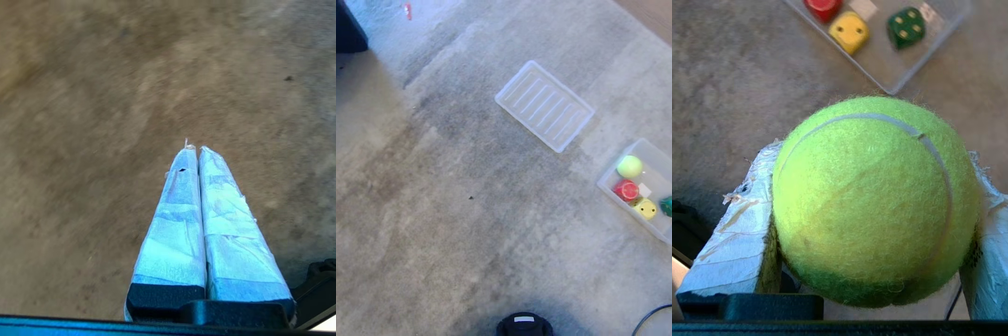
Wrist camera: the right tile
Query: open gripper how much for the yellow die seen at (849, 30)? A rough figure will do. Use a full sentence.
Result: A grasp on the yellow die seen at (849, 30) requires a jaw opening of about 2 inches.
